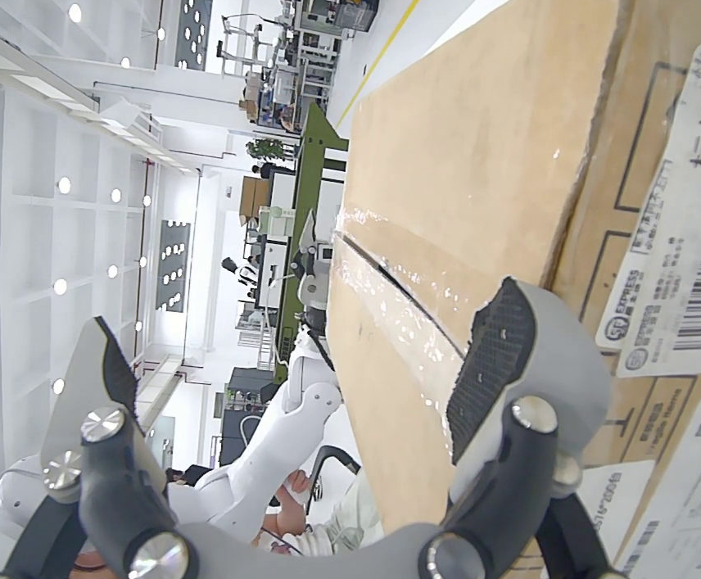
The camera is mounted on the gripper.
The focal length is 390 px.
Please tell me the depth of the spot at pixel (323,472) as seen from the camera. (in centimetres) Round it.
116
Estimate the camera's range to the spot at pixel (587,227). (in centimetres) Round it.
10
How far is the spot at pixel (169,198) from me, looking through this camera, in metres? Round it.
6.40
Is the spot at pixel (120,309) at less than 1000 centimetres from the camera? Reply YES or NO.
YES
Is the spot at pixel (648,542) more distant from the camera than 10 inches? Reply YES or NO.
NO
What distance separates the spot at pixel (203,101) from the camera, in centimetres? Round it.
539
